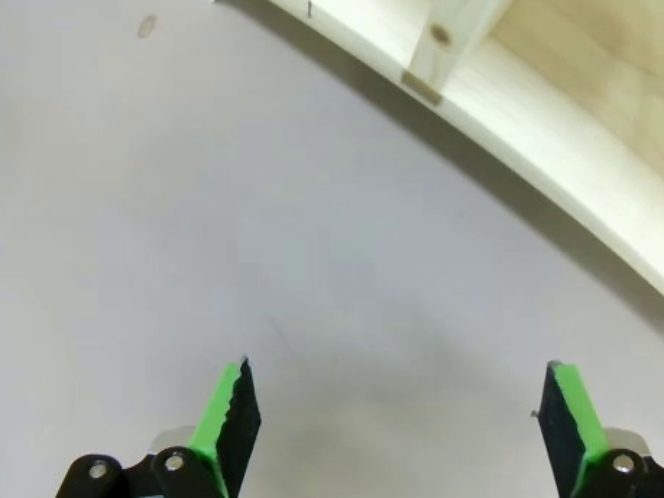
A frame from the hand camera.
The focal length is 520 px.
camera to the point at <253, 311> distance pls Roughly 267 mm.
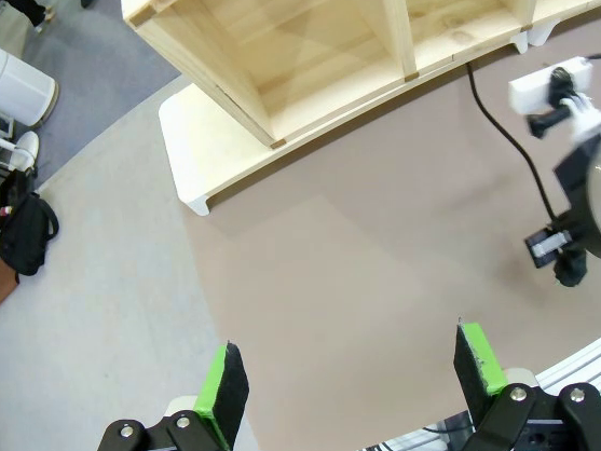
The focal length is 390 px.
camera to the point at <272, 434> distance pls Roughly 488 mm.
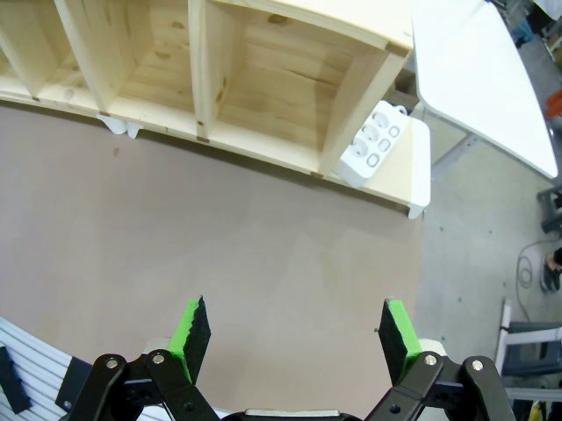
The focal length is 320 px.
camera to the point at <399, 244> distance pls Roughly 558 mm.
